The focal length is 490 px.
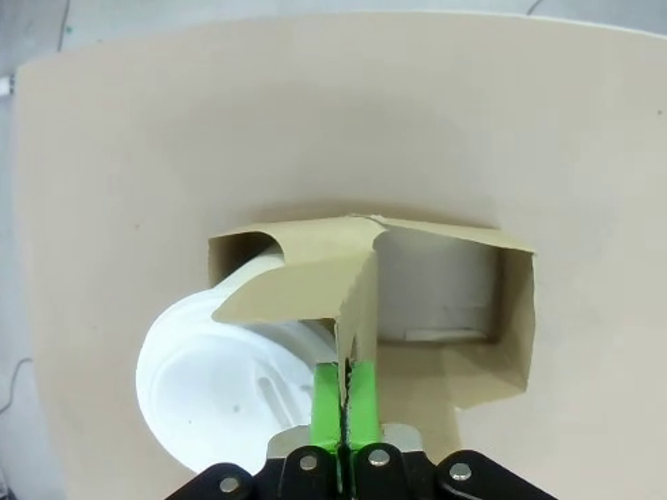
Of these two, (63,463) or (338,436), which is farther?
(63,463)

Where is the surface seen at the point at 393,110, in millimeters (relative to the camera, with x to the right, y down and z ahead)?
(41, -96, 328)

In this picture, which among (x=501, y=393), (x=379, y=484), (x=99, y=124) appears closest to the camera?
(x=379, y=484)

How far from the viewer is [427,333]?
0.345 m

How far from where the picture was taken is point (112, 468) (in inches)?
15.43

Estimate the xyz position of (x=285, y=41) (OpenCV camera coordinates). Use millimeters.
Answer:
(-34, -149, 329)

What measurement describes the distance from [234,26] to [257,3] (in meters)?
0.989

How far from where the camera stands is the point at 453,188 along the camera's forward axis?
0.331 m

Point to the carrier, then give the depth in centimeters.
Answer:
(516, 344), 29.7 centimeters

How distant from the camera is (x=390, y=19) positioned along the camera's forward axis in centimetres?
31.9

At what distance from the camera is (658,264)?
319 millimetres

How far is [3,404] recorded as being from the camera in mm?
1449

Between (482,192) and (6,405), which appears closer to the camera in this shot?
(482,192)

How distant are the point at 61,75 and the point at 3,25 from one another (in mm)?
1444

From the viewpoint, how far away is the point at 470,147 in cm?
32.6

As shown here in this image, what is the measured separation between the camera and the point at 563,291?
33.1 cm

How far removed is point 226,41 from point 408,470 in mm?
321

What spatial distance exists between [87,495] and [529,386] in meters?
0.418
